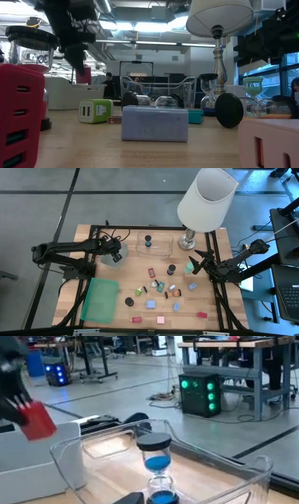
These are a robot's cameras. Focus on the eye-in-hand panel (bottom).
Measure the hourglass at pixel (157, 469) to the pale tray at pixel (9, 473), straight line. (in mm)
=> 239 mm
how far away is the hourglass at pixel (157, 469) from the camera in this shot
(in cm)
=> 42.4 cm
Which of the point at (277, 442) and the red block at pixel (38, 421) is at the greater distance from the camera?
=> the point at (277, 442)
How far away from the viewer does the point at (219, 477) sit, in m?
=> 0.508 m
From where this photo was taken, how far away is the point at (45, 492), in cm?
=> 54.6 cm
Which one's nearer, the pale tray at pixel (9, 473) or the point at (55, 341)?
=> the pale tray at pixel (9, 473)
